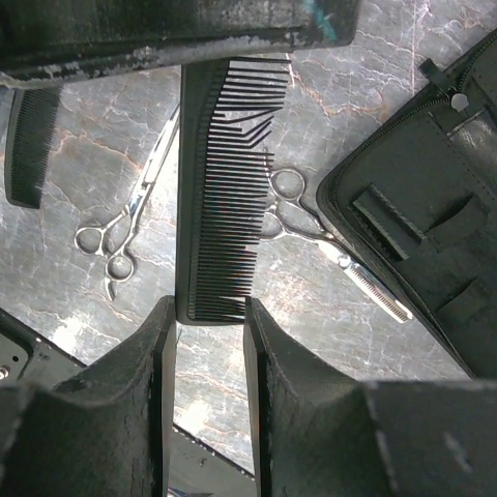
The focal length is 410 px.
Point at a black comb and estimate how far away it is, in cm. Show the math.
Pixel: (232, 97)
Opposite edges: (178, 189), (267, 192)
Apparent span = √((267 - 178)² + (192 - 189)²) = 89 px
Real span ≈ 2.7 cm
Depth = focal length × real span / apparent span = 410 × 2.7 / 89 = 12.4 cm
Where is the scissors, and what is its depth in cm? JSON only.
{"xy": [133, 209], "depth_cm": 31.8}
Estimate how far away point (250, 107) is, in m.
0.114
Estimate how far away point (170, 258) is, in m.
0.325
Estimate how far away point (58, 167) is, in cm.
31.8
